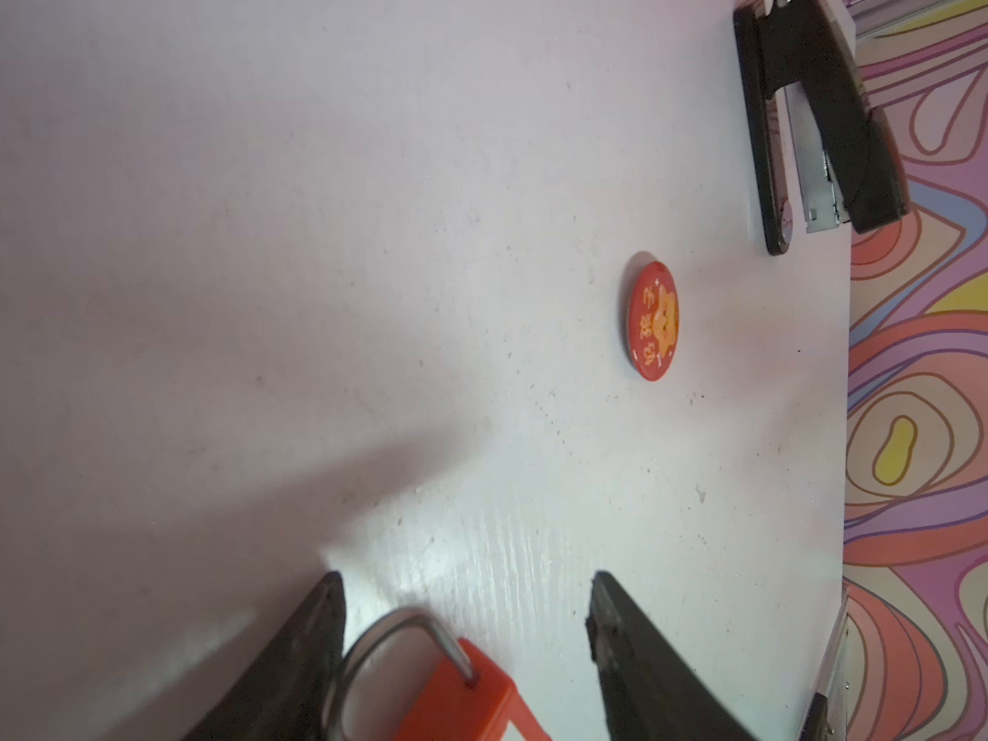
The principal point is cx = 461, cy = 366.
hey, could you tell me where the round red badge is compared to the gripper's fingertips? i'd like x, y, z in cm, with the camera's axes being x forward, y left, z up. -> (8.4, -8.1, 7.9)
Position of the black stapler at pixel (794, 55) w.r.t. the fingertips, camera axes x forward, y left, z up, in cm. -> (14.5, -19.0, 21.8)
